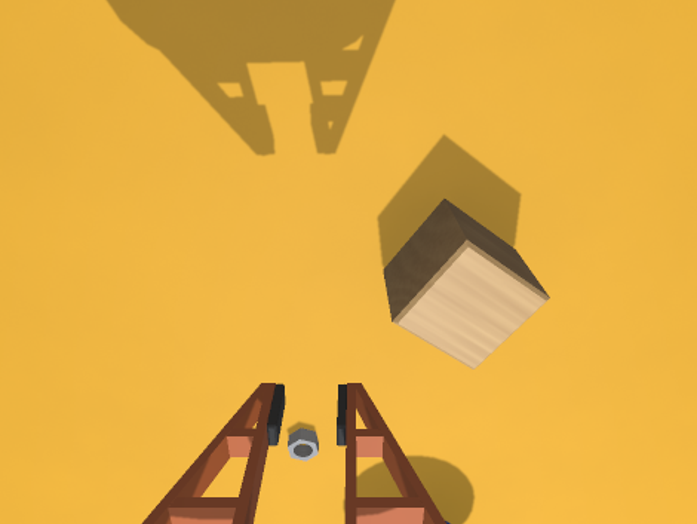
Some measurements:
camera to the nut located at (300, 449) distance pls
(in millimetres) Answer: 226 millimetres.
what depth is the block located at (460, 287) at
(in millimetres) Answer: 145 millimetres.
Check if the surface at (316, 397) is closer to camera than the surface at (387, 92). Answer yes or no. Answer: No.
Between the nut located at (300, 449) and the block located at (460, 287), what's the distance, in millimetres? Answer: 127 millimetres.
camera to the surface at (395, 39) distance pls
(in millimetres) Answer: 144 millimetres.
distance from camera to the surface at (301, 48), in millimetres? Answer: 145 millimetres.
Could you estimate how far the surface at (490, 140) is from the camera, in millimetres? Answer: 160 millimetres.
Find the distance between the surface at (9, 447) and the camera. (in millimetres) Answer: 224 millimetres.
